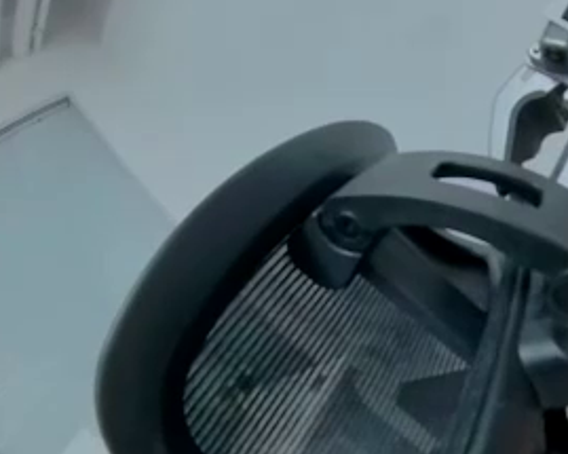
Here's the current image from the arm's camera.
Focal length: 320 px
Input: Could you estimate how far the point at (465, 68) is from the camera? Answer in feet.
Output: Estimated at 3.3 ft.
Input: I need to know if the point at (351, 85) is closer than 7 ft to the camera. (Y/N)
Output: Y.
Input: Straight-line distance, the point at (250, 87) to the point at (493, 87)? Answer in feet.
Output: They're about 3.3 ft apart.
